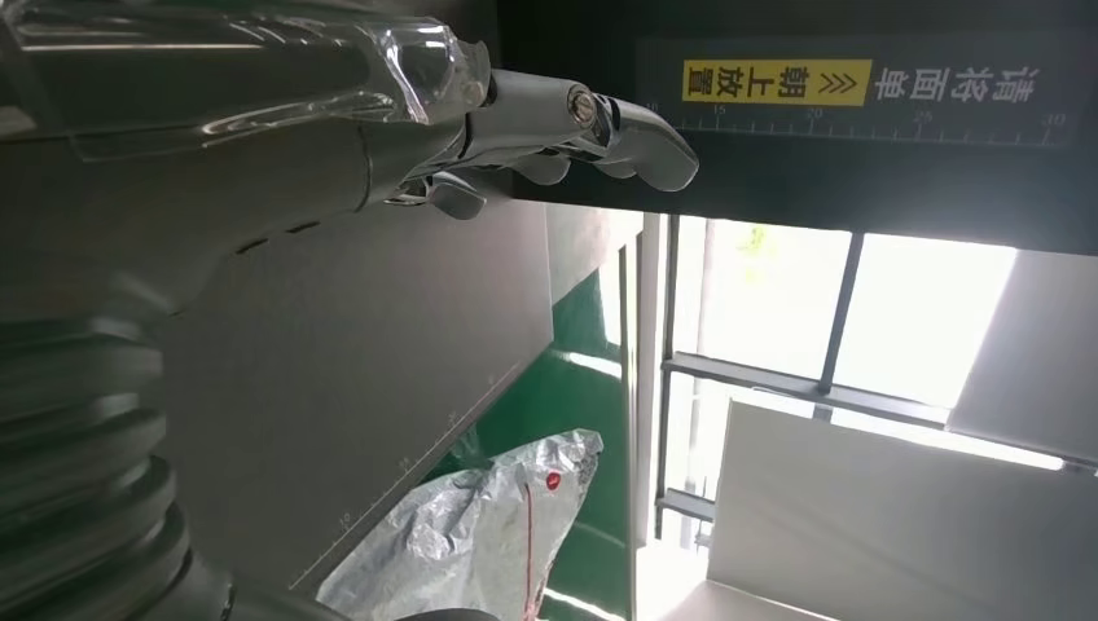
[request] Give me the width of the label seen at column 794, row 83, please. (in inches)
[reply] The width across the label seen at column 794, row 83 works out to 0.9 in.
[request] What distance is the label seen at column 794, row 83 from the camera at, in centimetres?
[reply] Seen from the camera, the label seen at column 794, row 83 lies at a depth of 30.2 cm.
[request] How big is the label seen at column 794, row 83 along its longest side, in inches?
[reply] The estimated length of the label seen at column 794, row 83 is 3.8 in.
